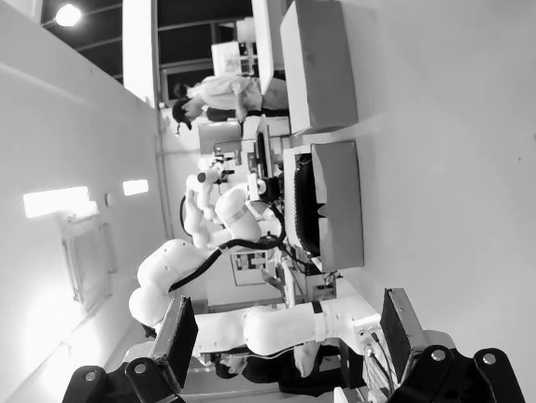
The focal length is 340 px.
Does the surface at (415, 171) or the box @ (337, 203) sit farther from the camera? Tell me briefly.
The box @ (337, 203) is the more distant one.
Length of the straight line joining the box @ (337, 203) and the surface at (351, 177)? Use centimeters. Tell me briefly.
It comes to 5.4 centimetres.
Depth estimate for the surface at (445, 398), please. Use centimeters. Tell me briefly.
That's 8.4 centimetres.
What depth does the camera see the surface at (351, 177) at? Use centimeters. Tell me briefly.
60.7 centimetres or so.
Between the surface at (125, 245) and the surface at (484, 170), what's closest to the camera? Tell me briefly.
The surface at (484, 170) is the nearer one.
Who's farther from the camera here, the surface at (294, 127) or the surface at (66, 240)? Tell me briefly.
The surface at (66, 240), it's more distant.
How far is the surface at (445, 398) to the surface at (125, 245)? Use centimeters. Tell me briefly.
The distance is about 419.7 centimetres.
